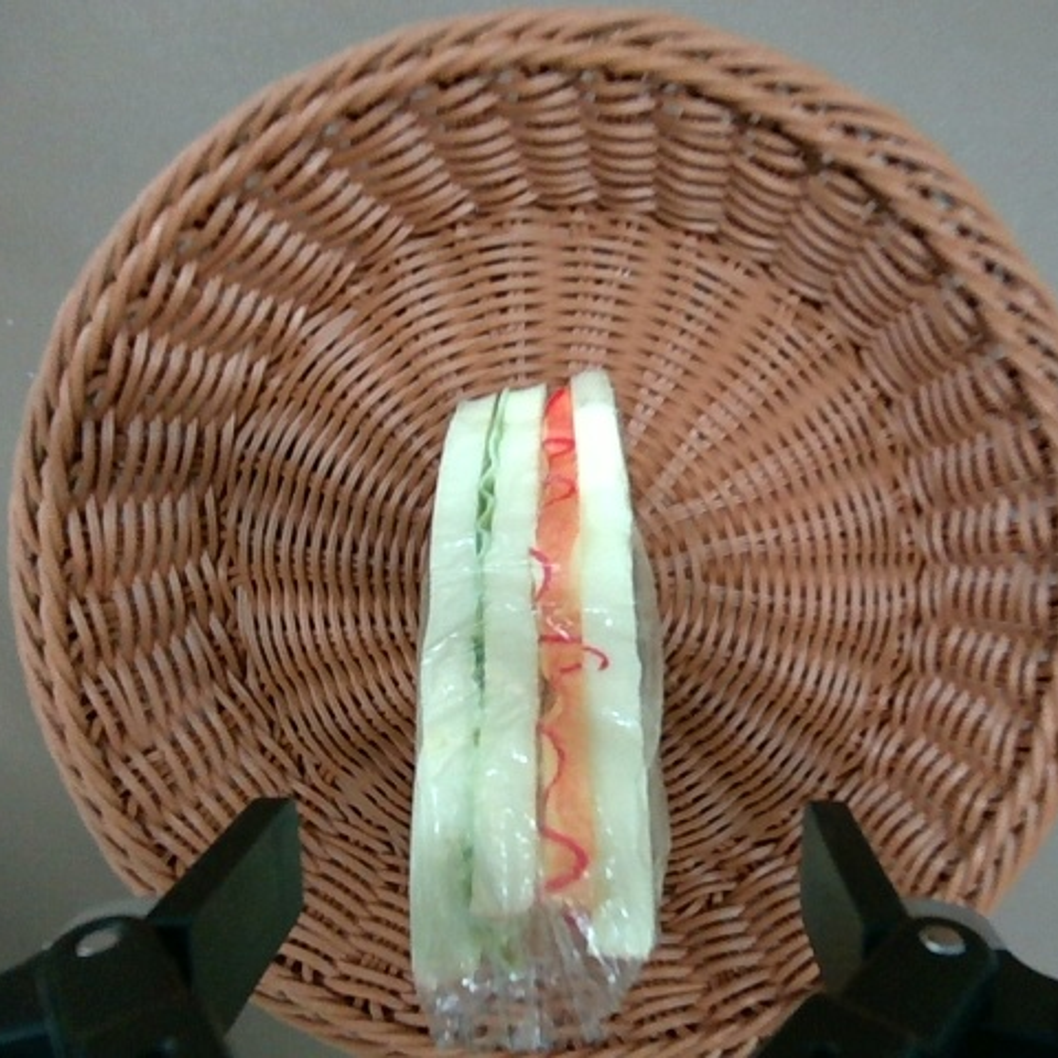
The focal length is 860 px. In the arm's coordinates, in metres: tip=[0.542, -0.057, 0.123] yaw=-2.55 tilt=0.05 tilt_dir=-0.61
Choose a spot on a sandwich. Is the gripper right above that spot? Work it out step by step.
Sandwich: pixel (538, 708)
Spot straight below the gripper: (560, 800)
Offset right in the picture ≈ -0.005 m
Offset up in the picture ≈ 0.016 m
Picture right, in the arm's axes = (cos(yaw), sin(yaw)) = (cos(-2.55), sin(-2.55)) = (-0.830, -0.558)
Picture up, in the arm's axes = (-sin(yaw), cos(yaw)) = (0.558, -0.830)
Move = offset right · picture right + offset up · picture up = -0.005 · (-0.830, -0.558) + 0.016 · (0.558, -0.830) = (0.013, -0.010) m
Goal = tip + move = (0.542, -0.057) + (0.013, -0.010) = (0.555, -0.067) m
Length of the move = √(0.013² + (-0.010)²) = 0.016 m
Lined up (within 0.02 m)? 0.016 < 0.02, so yes
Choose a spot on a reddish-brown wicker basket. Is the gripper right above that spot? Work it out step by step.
Reddish-brown wicker basket: pixel (900, 419)
Spot straight below the gripper: (560, 800)
Offset right in the picture ≈ 0.096 m
Offset up in the picture ≈ 0.075 m
Picture right, in the arm's axes = (cos(yaw), sin(yaw)) = (cos(-2.55), sin(-2.55)) = (-0.830, -0.558)
Picture up, in the arm's axes = (-sin(yaw), cos(yaw)) = (0.558, -0.830)
Move = offset right · picture right + offset up · picture up = 0.096 · (-0.830, -0.558) + 0.075 · (0.558, -0.830) = (-0.038, -0.116) m
Goal = tip + move = (0.542, -0.057) + (-0.038, -0.116) = (0.504, -0.173) m
Length of the move = √((-0.038)² + (-0.116)²) = 0.122 m
Lined up (within 0.02 m)? 0.122 ≥ 0.02, so no
